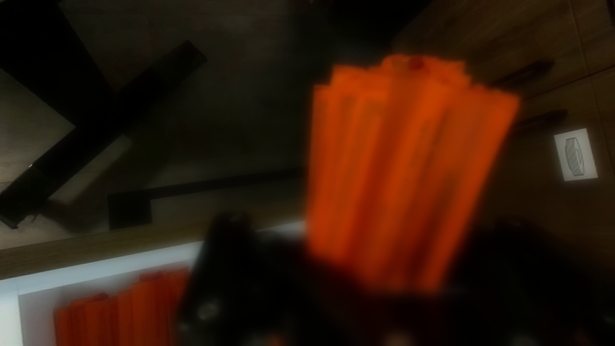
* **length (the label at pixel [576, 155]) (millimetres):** 98
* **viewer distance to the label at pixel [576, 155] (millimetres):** 706
